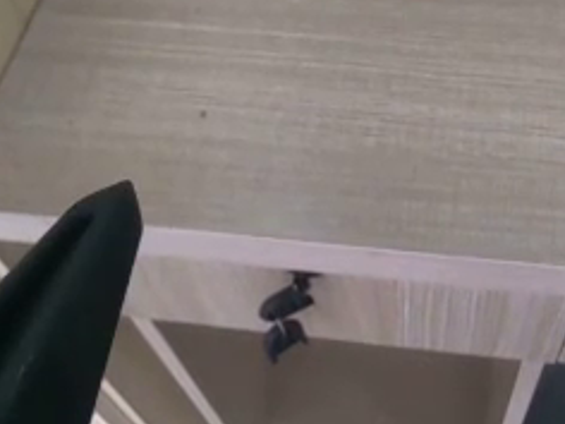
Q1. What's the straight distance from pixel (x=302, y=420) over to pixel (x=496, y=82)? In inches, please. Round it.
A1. The Euclidean distance from pixel (x=302, y=420) to pixel (x=496, y=82) measures 24 inches.

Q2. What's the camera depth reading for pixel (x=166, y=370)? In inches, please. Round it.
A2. The range from the camera to pixel (x=166, y=370) is 28 inches.

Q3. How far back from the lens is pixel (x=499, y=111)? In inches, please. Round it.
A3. From the lens, pixel (x=499, y=111) is about 16 inches away.

